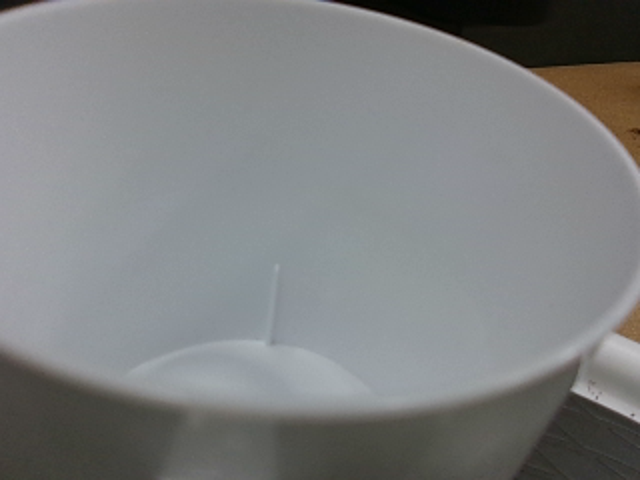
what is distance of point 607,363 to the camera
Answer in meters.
0.147 m.

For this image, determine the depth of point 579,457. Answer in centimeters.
13.3 cm.

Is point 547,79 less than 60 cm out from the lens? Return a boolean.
False

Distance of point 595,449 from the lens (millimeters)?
136 mm.

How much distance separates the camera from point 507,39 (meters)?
0.867 m.

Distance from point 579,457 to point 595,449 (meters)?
0.005 m.

